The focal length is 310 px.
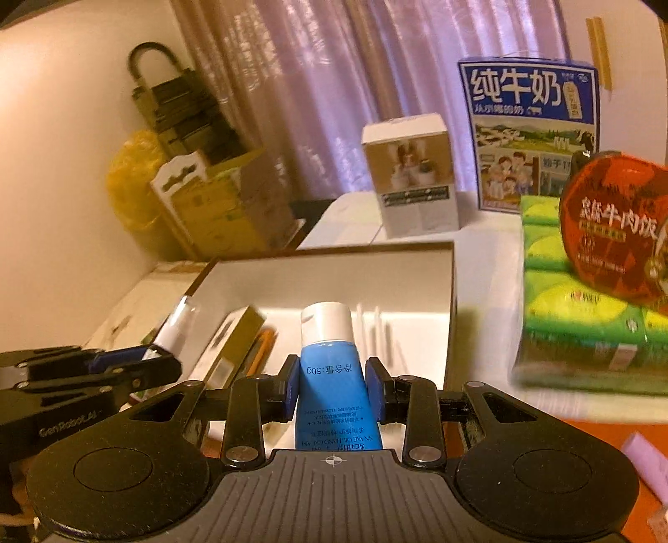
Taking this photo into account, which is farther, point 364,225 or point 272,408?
point 364,225

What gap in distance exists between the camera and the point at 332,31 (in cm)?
106.4

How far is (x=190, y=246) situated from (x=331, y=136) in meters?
0.905

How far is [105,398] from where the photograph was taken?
120 millimetres

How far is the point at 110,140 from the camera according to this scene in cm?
116.1

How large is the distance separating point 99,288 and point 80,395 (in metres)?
1.559

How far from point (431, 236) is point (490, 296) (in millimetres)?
171

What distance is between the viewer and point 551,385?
0.261 m

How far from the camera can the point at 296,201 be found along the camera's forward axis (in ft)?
6.253

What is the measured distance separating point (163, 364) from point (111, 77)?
5.945 ft

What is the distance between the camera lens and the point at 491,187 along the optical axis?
485 millimetres

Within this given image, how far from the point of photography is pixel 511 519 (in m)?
0.035

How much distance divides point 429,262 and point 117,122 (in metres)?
1.704

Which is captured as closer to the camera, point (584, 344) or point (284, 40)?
point (584, 344)

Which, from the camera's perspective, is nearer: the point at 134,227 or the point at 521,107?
the point at 521,107

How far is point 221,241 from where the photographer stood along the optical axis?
4.106 ft

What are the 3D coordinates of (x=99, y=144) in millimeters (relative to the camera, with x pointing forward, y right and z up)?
(1112, -1164, 720)

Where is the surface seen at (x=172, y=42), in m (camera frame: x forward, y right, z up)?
(1.285, -0.996, 1.519)

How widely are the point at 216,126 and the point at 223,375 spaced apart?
178.3 centimetres

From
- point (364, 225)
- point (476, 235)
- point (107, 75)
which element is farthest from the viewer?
point (107, 75)

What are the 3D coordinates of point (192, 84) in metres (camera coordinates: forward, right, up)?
(1.470, -0.859, 1.249)

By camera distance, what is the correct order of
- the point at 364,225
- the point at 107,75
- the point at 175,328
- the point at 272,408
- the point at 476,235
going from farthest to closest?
the point at 107,75, the point at 364,225, the point at 476,235, the point at 175,328, the point at 272,408

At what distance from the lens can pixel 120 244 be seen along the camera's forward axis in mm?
1335
